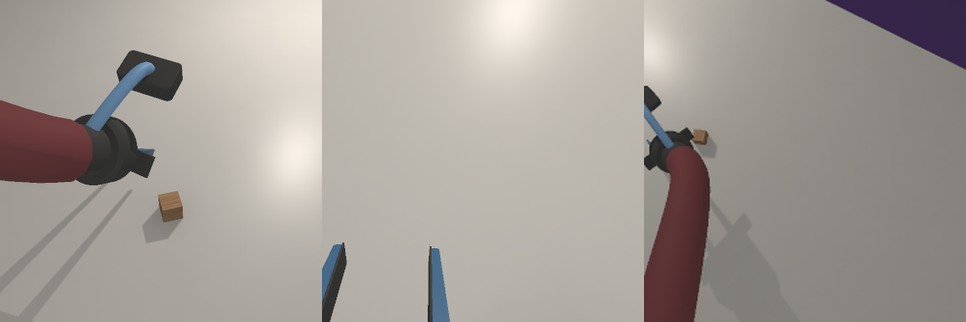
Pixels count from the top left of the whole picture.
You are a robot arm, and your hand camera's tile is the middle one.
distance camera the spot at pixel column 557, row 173 about 15.6 cm
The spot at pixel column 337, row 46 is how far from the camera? about 16.4 cm
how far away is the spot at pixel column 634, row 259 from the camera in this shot about 14.8 cm
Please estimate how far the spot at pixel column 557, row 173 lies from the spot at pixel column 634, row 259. about 5.0 cm
